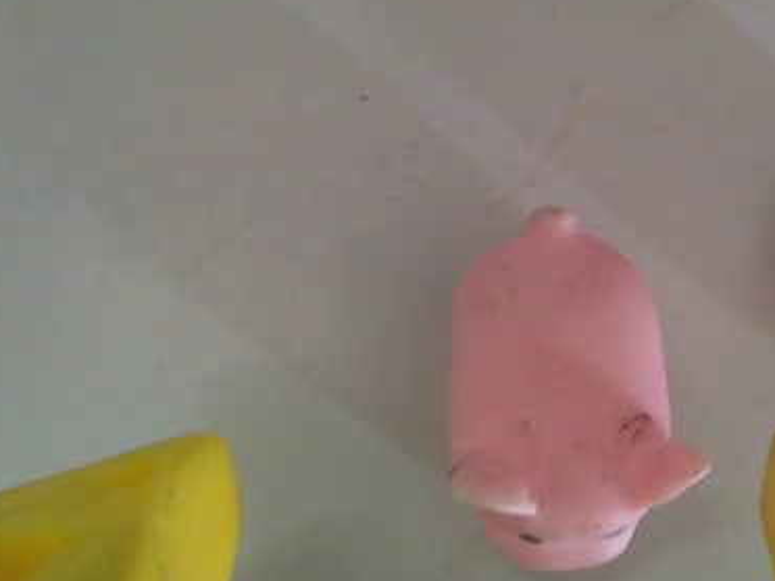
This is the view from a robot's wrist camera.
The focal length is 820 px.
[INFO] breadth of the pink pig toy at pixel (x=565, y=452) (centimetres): 3.0
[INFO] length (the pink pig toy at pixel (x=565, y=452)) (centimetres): 4.4
